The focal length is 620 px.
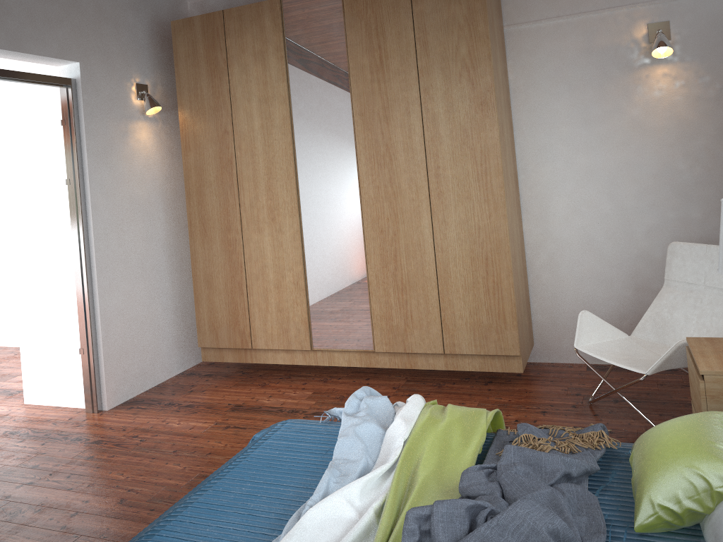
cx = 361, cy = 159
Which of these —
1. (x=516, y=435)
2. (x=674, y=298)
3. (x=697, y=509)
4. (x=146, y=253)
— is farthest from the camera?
(x=146, y=253)

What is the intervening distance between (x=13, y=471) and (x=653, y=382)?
3.44m

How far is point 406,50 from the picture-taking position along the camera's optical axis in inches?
145

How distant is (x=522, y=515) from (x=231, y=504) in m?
1.02

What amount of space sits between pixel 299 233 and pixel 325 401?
103 centimetres

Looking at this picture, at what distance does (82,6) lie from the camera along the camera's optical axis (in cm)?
395

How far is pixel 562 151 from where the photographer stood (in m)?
3.93

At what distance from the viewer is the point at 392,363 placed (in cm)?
378

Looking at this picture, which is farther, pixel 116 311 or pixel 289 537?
pixel 116 311

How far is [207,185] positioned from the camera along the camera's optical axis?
4.23m

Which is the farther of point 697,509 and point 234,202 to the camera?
point 234,202

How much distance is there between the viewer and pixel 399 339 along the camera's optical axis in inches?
147

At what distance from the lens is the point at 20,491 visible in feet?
9.39

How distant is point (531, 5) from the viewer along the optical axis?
13.1 ft

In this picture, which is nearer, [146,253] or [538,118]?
[538,118]

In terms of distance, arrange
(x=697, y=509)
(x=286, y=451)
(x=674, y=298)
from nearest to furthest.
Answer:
(x=697, y=509), (x=286, y=451), (x=674, y=298)

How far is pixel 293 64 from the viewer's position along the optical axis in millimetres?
3991

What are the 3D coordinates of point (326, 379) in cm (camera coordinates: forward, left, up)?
(405, 23, -145)

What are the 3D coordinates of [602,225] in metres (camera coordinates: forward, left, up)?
(3.85, -1.51, -0.41)

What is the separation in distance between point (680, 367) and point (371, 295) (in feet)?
5.64

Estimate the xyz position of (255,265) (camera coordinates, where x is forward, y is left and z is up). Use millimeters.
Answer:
(4099, 707, -704)

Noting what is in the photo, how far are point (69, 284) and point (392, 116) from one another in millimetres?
2328

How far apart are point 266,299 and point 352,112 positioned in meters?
1.37
